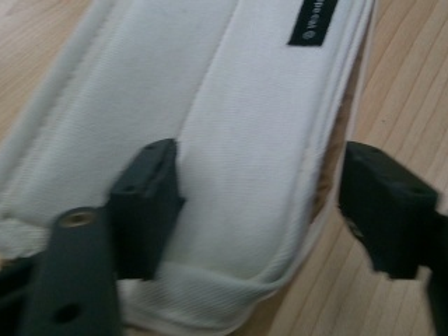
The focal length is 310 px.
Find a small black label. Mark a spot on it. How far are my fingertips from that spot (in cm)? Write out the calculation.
Where the fingertips would meet: at (268, 173), depth ≈ 11.2 cm
Small black label: at (314, 31), depth ≈ 14.2 cm
Forward = object depth - fingertip depth = 14.2 - 11.2 = 3.0 cm
Right of the fingertips ≈ 2.5 cm
Down from the fingertips ≈ -6.6 cm
Distance = sqrt(forward^2 + right^2 + down^2) = sqrt(3.0^2 + 2.5^2 + (-6.6)^2) = 7.7 cm
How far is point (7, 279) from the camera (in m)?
0.061
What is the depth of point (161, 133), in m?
0.124
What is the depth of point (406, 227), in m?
0.070
